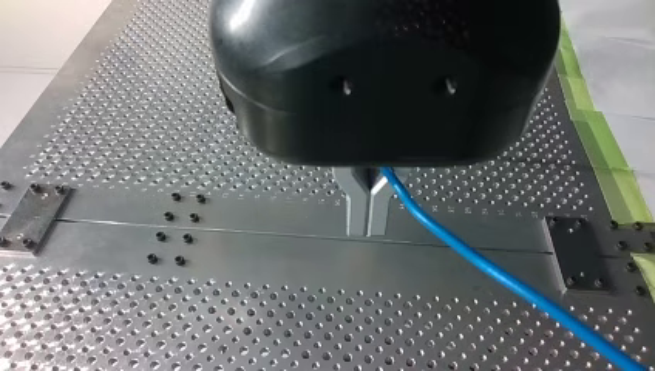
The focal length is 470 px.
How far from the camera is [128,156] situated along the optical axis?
2.034 feet

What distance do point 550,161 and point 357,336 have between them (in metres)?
0.367

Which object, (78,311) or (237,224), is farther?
(237,224)

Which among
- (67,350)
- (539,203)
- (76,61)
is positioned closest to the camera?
(67,350)

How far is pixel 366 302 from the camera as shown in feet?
1.613

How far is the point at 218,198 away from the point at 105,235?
13.2 cm

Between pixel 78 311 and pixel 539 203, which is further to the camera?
pixel 539 203

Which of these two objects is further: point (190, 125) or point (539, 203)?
point (190, 125)

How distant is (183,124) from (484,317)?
46.8cm

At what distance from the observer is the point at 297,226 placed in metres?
0.551

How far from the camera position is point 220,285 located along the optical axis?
498 millimetres

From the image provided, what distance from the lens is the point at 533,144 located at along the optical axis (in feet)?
2.143

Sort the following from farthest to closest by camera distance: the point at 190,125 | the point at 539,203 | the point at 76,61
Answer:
the point at 76,61 → the point at 190,125 → the point at 539,203

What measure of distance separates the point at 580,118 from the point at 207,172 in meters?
0.538

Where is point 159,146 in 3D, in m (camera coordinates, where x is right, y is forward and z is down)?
(-0.233, 0.635, -0.073)

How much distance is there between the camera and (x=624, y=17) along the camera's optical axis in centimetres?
90.9

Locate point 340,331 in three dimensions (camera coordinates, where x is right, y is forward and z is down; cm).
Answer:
(0.8, 46.7, 13.1)

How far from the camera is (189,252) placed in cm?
52.4

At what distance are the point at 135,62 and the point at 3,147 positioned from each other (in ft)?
0.773

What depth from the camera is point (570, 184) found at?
1.983 feet

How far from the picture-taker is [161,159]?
617mm

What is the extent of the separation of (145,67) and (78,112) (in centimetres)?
13.2

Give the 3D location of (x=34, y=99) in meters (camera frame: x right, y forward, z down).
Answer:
(-0.451, 0.712, -0.152)
